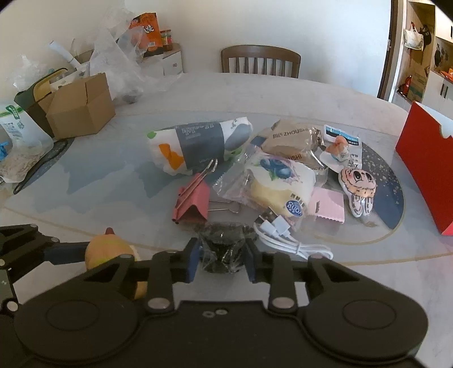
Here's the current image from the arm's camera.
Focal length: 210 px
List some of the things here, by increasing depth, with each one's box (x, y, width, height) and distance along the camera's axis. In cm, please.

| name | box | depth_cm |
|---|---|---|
| white USB cable | [253, 216, 80, 44] | 17.1 |
| packaged bread | [245, 151, 71, 73] | 18.4 |
| pink binder clip | [172, 159, 46, 65] | 18.8 |
| cartoon bunny keychain | [339, 168, 38, 50] | 19.5 |
| brown snack package | [261, 119, 65, 51] | 24.0 |
| brown cardboard box | [46, 73, 69, 66] | 31.4 |
| brown cardboard box | [74, 50, 20, 14] | 58.7 |
| brown snack package | [129, 13, 35, 44] | 84.4 |
| wooden chair | [221, 45, 80, 33] | 96.3 |

